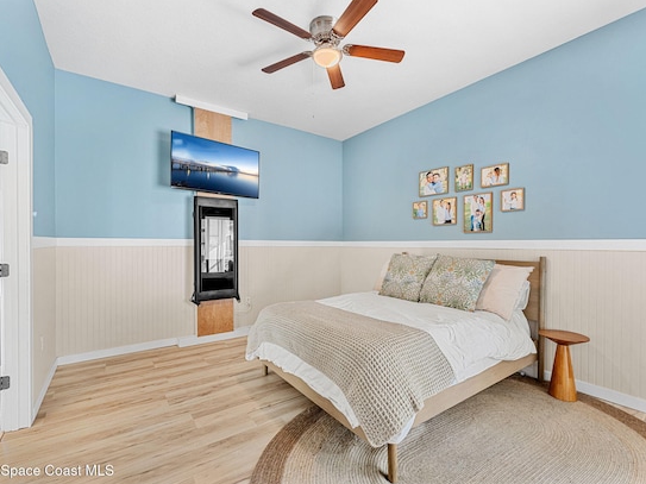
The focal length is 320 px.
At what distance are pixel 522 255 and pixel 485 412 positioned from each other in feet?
4.67

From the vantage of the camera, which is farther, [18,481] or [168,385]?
[168,385]

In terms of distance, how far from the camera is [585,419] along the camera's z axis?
2.06 metres

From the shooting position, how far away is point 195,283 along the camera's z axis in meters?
3.62

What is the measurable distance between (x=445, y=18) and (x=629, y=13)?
1.31m

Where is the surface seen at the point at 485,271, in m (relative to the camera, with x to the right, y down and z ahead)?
(1.39, 0.25, 2.65)

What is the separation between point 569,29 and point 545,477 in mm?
3033

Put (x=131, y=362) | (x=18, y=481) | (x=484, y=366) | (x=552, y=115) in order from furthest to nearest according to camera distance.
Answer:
(x=131, y=362)
(x=552, y=115)
(x=484, y=366)
(x=18, y=481)

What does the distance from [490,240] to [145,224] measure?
142 inches

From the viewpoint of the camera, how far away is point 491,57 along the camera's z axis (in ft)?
9.04

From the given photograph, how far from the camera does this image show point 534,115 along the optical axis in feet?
9.01

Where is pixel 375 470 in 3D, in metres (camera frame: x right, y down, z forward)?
(0.27, 1.18, 1.64)

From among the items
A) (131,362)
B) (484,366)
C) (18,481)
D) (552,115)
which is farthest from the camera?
(131,362)

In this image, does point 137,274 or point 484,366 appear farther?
point 137,274

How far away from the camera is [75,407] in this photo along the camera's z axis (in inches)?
91.4

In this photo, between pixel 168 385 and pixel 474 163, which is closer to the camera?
pixel 168 385

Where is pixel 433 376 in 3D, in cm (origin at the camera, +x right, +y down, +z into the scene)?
(63, 76, 179)

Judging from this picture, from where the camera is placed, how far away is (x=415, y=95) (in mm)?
3493

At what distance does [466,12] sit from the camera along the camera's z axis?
2.22m

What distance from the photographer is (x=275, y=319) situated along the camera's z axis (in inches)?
97.0

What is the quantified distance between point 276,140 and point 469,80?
247 centimetres

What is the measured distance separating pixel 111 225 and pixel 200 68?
182 cm

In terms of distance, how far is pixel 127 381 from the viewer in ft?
9.00
